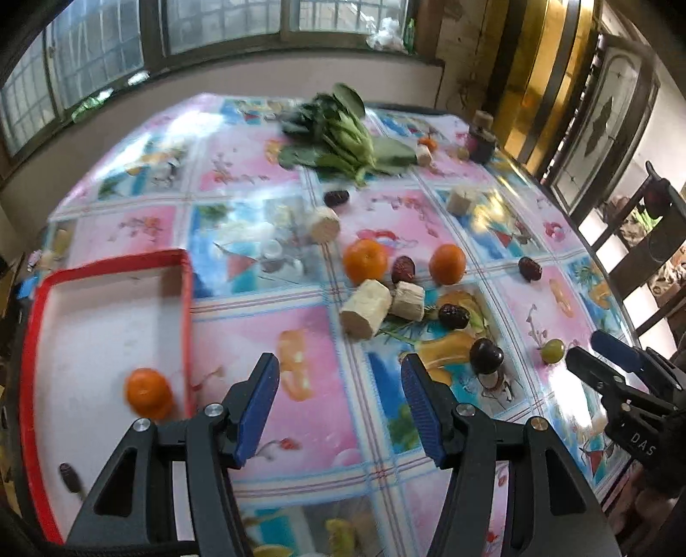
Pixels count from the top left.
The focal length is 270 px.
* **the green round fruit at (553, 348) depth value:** 171 mm
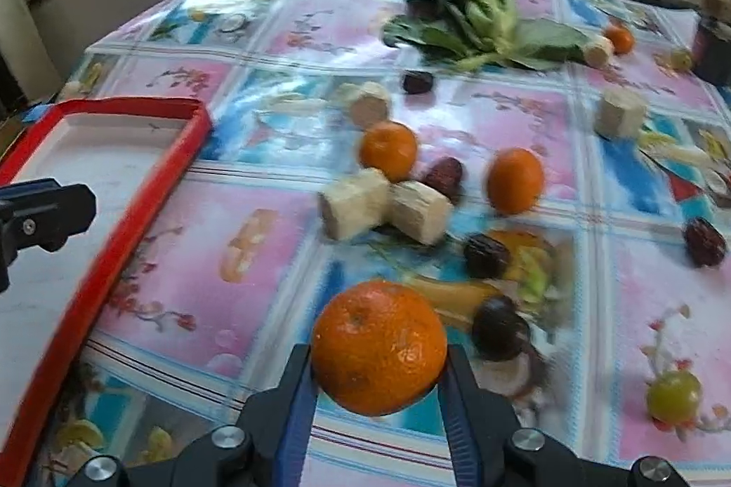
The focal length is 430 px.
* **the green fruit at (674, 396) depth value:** 134 mm
